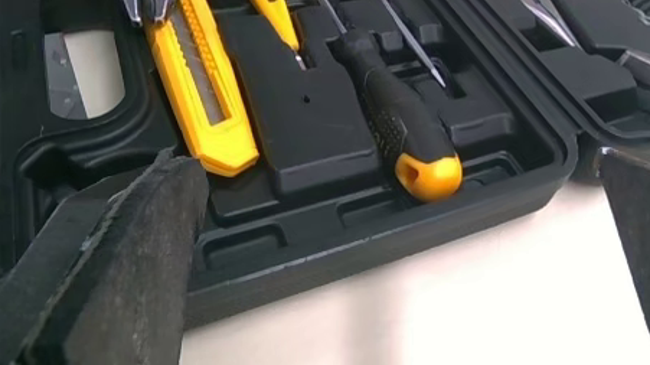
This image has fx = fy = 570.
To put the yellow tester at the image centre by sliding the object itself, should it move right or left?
right
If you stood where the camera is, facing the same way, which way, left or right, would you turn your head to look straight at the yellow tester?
left
